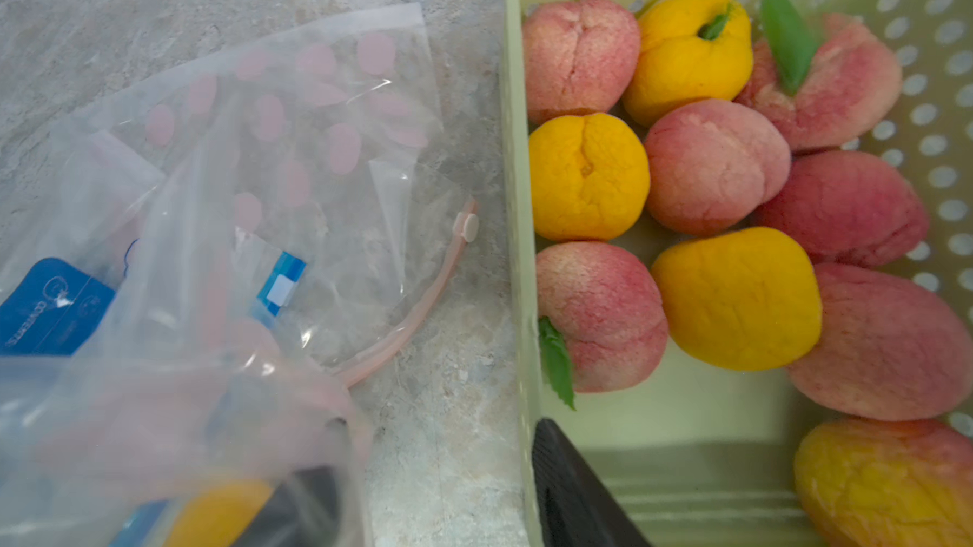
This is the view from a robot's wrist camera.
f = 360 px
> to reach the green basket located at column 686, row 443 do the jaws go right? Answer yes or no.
yes
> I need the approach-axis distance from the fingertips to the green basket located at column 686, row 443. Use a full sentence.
The forward distance from the fingertips along the gripper's axis to the green basket located at column 686, row 443 is 0.071 m.
